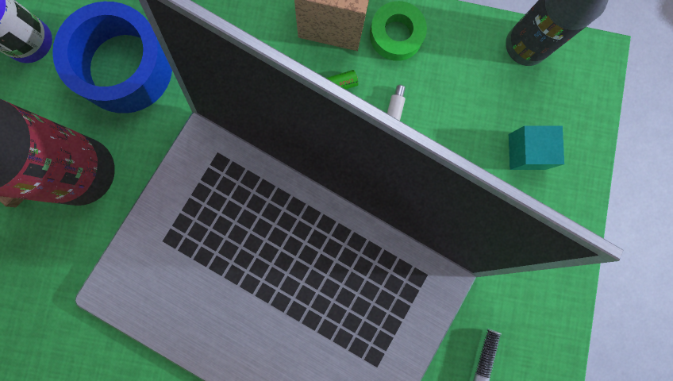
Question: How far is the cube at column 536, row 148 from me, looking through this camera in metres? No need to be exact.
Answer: around 0.49 m

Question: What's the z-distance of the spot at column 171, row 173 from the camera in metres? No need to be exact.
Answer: around 0.50 m

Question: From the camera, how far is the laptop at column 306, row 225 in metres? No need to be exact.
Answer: around 0.50 m

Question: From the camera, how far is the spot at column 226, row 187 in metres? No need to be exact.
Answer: around 0.50 m

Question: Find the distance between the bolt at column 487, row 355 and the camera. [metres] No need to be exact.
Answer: around 0.49 m

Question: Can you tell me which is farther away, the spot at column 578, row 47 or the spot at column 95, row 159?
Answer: the spot at column 578, row 47

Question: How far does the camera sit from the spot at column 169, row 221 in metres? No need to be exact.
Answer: around 0.49 m

